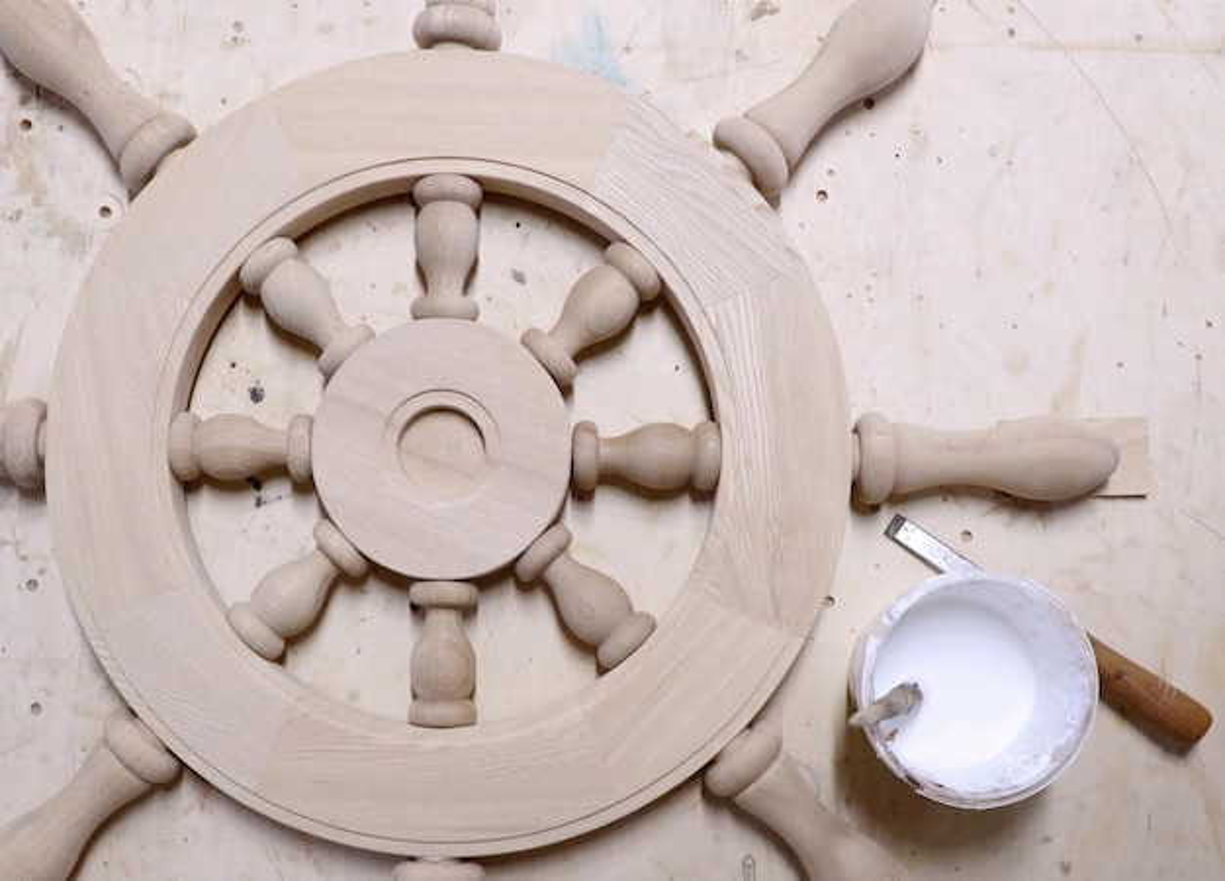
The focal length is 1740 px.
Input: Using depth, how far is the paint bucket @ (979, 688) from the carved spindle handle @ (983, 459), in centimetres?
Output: Close to 13.8 centimetres.
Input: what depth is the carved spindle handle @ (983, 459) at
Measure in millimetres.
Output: Roughly 1045 millimetres from the viewpoint.
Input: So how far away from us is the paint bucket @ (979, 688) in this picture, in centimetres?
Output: 104.4 centimetres or so.
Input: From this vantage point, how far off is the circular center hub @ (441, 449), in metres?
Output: Roughly 1.032 metres.
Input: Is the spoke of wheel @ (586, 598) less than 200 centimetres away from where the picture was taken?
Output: yes
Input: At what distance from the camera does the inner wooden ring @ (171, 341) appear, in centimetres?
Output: Its depth is about 103.7 centimetres.
